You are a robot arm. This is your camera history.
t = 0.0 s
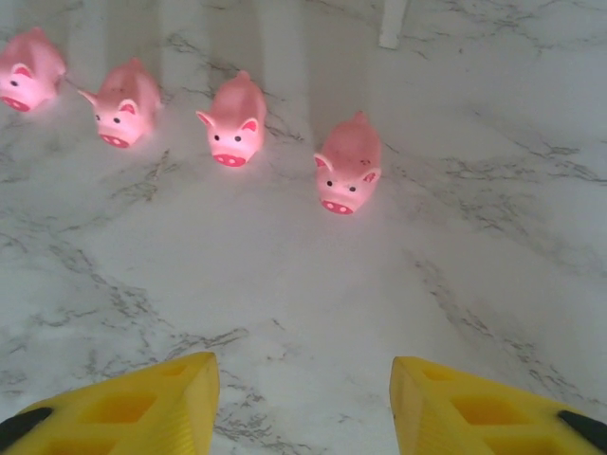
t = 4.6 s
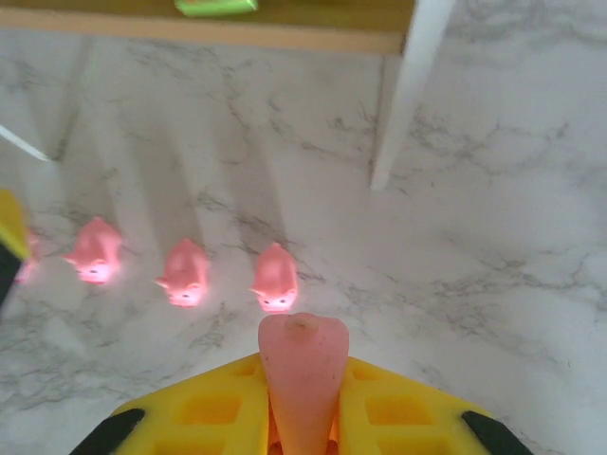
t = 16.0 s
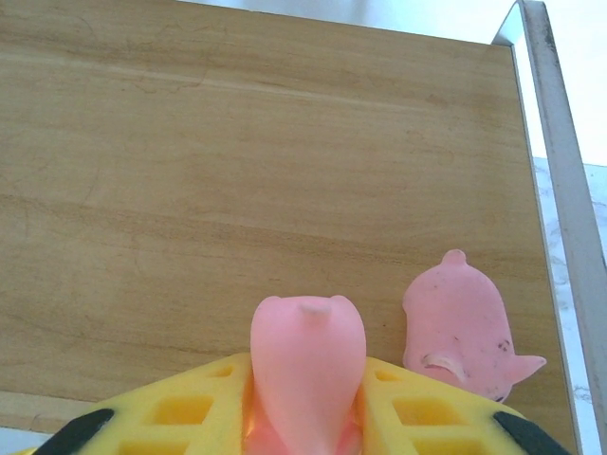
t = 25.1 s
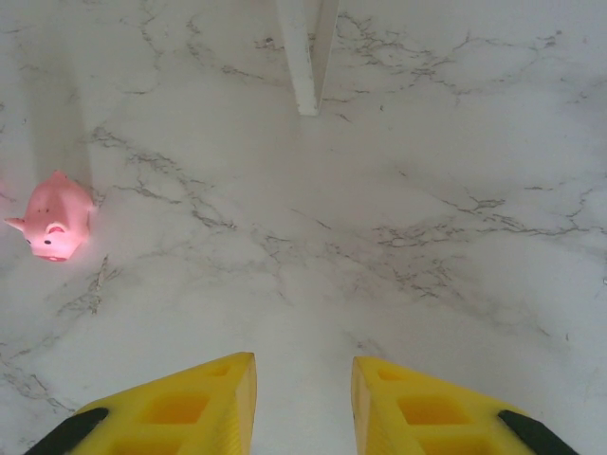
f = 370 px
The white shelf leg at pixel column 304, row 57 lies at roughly 18.2 centimeters from the camera.
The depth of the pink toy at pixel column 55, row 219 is 20.3 centimeters.
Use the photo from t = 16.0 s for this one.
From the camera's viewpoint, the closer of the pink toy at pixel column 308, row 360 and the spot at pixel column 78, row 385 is the pink toy at pixel column 308, row 360.
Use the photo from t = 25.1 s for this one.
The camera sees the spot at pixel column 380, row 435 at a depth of 6.2 centimeters.
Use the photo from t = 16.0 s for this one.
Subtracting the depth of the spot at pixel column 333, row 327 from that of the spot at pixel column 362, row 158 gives 7.6 centimeters.
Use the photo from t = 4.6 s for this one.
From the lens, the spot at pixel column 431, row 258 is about 28.2 centimeters away.
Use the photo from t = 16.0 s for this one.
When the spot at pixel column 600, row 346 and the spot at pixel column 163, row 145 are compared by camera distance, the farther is the spot at pixel column 163, row 145.
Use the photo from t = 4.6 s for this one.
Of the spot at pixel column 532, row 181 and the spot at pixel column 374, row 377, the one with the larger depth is the spot at pixel column 532, row 181.
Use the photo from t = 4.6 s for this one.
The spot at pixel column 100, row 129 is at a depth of 33.0 centimeters.
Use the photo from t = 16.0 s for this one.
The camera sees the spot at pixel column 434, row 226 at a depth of 14.6 centimeters.
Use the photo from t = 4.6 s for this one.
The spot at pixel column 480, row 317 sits 26.9 centimeters from the camera.
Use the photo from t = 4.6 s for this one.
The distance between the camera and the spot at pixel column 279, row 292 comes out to 25.8 centimeters.
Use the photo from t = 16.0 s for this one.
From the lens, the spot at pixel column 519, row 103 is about 17.7 centimeters away.
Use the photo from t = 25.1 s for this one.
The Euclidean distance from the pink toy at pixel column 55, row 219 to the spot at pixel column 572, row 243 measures 27.6 centimeters.
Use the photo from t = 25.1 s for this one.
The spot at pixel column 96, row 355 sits 20.2 centimeters from the camera.
